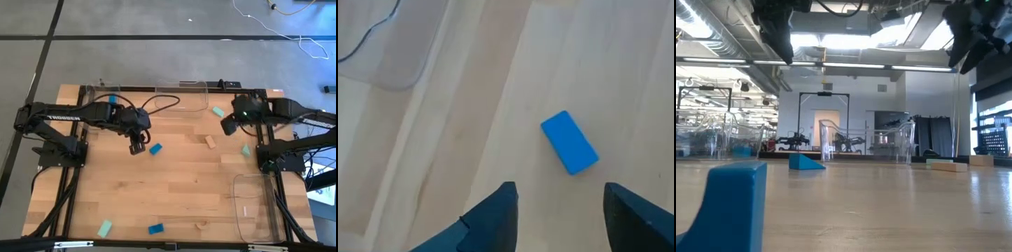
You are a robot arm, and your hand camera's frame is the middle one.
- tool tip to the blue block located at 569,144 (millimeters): 191
